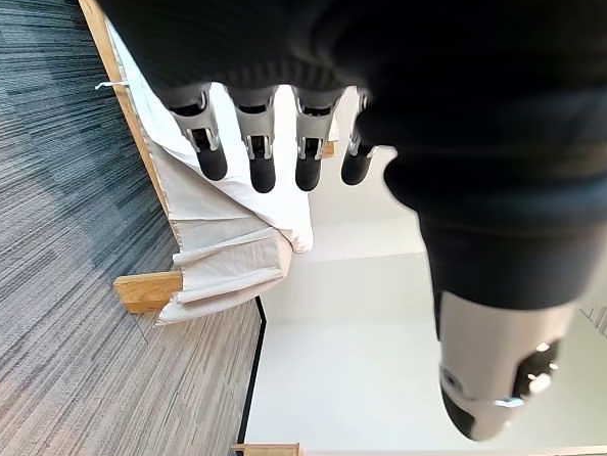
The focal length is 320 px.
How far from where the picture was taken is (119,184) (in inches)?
40.73

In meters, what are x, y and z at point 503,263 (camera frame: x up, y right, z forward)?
(-0.007, 0.039, 0.062)

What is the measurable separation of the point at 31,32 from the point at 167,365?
3.447ft

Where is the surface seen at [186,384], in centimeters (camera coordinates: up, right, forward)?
(-64.2, -47.7, 126.8)

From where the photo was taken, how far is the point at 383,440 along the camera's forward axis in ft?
5.371

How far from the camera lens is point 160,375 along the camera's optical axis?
112.0 cm

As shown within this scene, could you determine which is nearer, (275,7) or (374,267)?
(275,7)

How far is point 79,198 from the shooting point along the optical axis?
2.880 feet

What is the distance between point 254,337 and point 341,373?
619 millimetres

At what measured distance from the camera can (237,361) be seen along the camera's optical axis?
179.6cm

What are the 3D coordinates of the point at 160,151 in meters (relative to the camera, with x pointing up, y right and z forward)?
(0.168, -0.317, 0.735)

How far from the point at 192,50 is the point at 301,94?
2.00 inches

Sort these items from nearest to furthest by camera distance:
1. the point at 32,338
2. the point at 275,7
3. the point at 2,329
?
the point at 275,7, the point at 2,329, the point at 32,338

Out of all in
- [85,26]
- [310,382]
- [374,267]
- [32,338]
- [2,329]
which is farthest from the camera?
[374,267]

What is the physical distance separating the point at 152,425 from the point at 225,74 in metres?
1.294

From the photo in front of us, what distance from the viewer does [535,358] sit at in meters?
0.071

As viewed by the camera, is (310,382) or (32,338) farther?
(310,382)

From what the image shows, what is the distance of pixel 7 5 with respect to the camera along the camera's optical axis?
73.9cm

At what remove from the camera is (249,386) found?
191.4cm

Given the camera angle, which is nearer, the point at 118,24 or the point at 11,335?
the point at 118,24

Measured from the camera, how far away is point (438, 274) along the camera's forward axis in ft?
0.243

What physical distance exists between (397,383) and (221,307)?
1.397 metres

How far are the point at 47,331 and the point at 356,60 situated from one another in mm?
947
